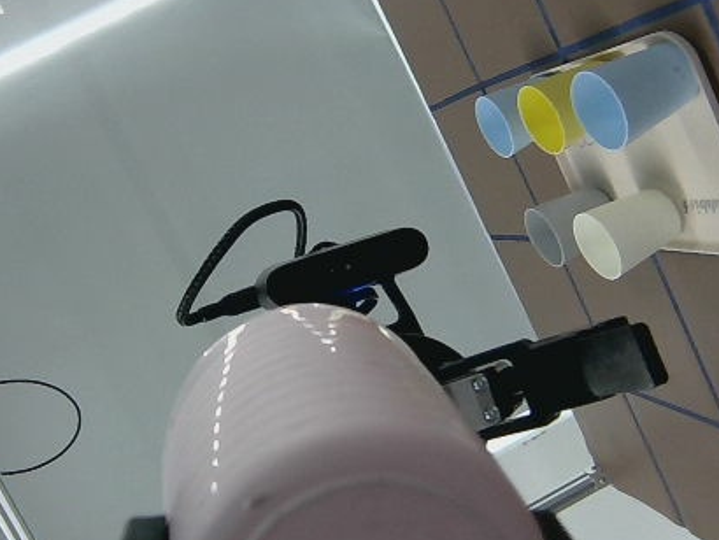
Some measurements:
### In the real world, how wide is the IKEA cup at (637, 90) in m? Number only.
0.066

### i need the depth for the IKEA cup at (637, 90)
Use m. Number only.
0.682

